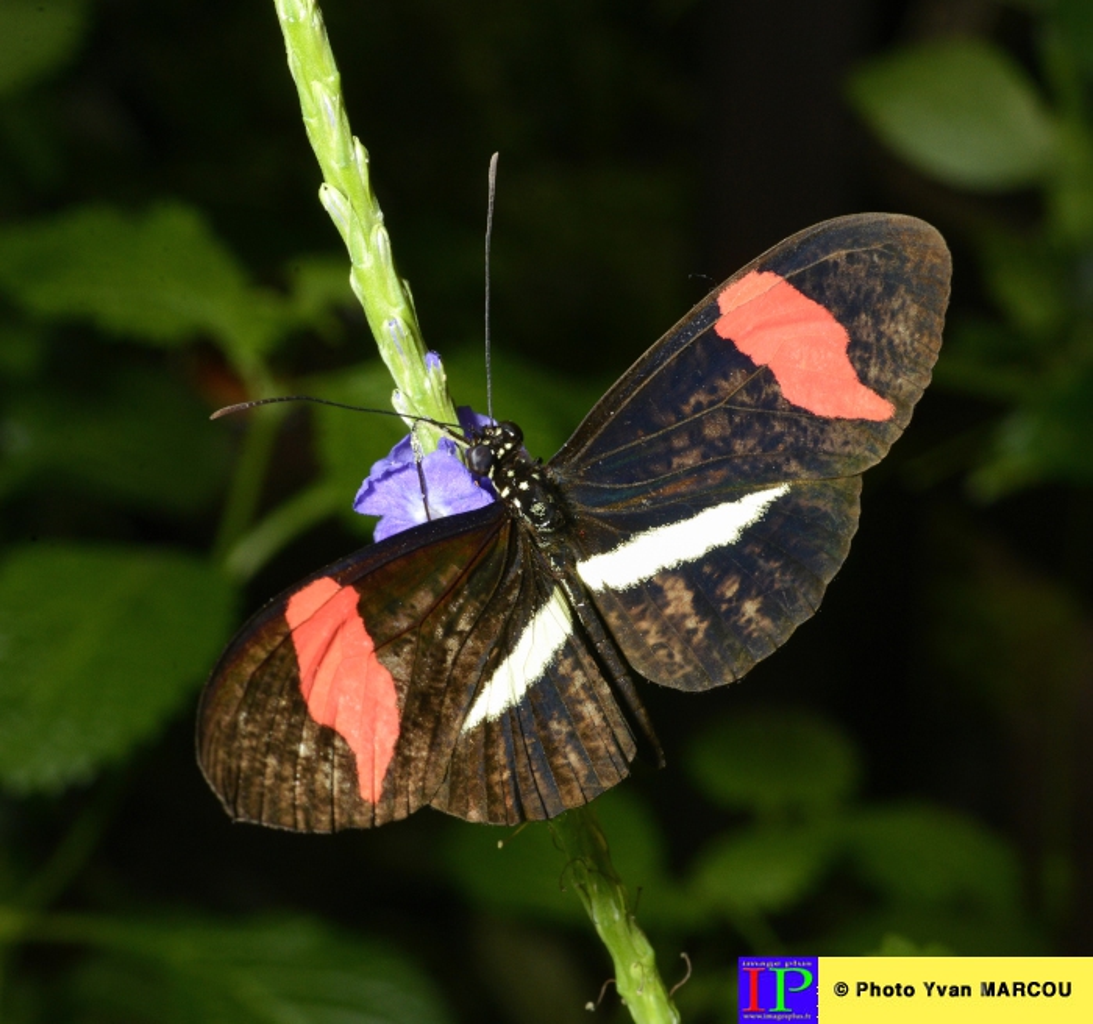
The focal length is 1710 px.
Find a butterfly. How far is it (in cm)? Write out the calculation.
Pixel: (592, 558)
Endpoints: (249, 820), (948, 283)
Span in the image = sqrt((948 - 249)^2 + (820 - 283)^2) = 881 px
Physical span: about 6.5 cm
Depth = focal length * physical span / span in the image = 1710 * 6.5 / 881 = 12.6 cm
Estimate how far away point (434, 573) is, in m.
0.123
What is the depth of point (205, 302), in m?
0.198
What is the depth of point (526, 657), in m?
0.125
